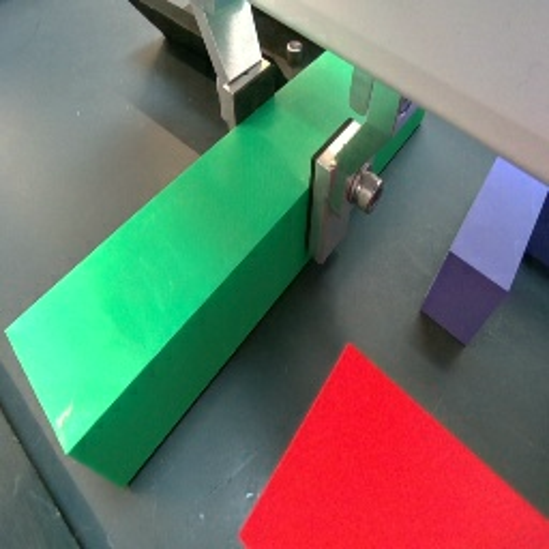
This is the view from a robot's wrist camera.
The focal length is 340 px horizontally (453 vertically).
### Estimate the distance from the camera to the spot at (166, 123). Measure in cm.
19.6 centimetres.

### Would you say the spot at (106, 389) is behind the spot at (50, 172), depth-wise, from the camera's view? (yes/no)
No.

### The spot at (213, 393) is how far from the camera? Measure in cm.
12.5 centimetres.

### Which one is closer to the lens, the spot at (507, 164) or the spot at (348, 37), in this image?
The spot at (348, 37).

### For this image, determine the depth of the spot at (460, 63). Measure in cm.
5.8 centimetres.

